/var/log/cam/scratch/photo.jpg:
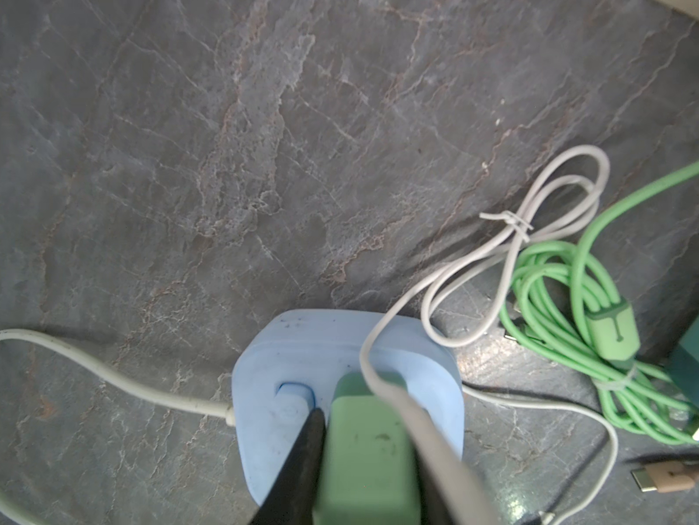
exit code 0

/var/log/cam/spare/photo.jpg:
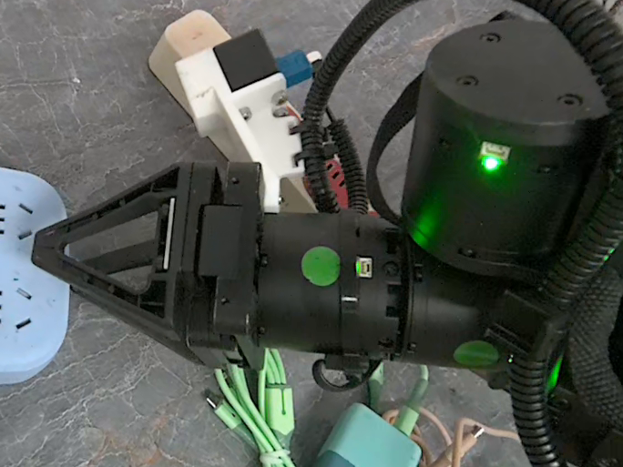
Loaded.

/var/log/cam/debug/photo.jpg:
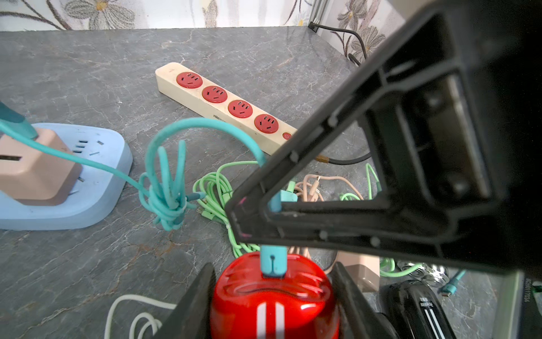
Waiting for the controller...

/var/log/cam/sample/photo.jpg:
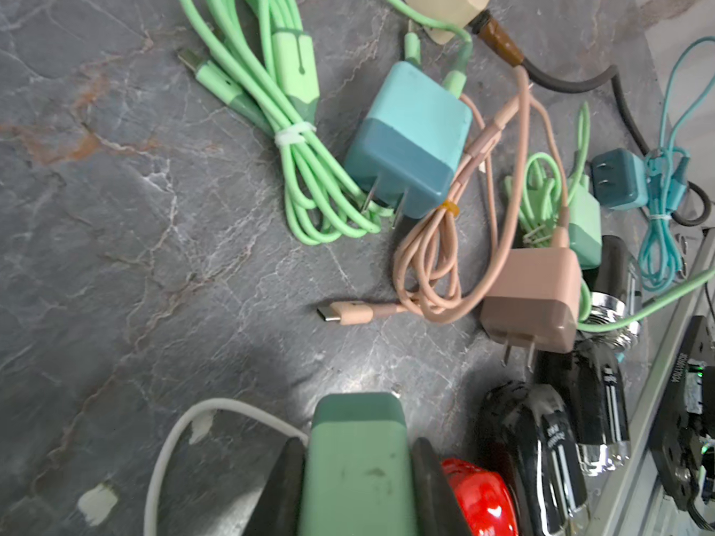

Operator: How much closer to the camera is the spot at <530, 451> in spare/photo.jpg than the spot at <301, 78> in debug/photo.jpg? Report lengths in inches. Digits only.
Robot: 8.1
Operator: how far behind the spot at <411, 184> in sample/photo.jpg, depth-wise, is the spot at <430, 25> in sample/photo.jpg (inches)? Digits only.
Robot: 2.1
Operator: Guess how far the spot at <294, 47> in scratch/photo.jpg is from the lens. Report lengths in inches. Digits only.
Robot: 4.5
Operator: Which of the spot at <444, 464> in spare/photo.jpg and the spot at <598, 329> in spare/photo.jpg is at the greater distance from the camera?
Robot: spot at <444, 464> in spare/photo.jpg
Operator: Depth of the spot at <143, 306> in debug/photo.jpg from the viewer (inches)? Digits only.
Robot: 6.2
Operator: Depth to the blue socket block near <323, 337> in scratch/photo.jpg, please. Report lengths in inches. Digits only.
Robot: 4.6
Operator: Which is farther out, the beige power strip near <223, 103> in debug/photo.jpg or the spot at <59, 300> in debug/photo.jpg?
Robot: beige power strip near <223, 103> in debug/photo.jpg
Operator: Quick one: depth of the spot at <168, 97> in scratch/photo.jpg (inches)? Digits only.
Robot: 5.1
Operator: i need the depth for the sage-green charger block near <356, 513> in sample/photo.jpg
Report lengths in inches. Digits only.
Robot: 3.0
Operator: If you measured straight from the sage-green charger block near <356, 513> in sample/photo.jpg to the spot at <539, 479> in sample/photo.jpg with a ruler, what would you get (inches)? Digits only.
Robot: 4.9
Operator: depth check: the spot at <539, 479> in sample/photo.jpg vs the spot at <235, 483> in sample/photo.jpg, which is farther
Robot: spot at <539, 479> in sample/photo.jpg
